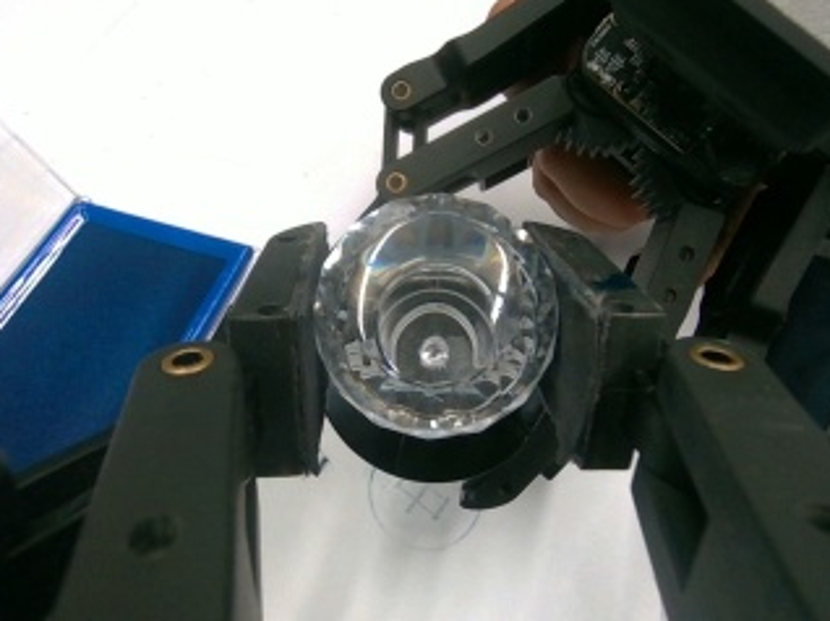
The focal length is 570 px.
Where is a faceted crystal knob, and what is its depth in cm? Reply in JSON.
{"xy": [434, 309], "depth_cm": 9.5}
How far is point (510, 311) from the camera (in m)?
0.095
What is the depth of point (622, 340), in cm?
8.0
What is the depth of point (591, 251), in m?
0.100
